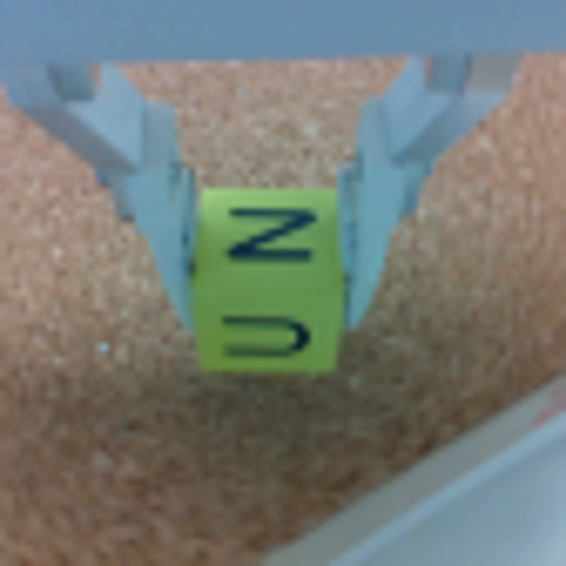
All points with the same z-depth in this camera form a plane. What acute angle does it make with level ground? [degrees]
36 deg.

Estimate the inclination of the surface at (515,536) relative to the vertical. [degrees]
77 deg.

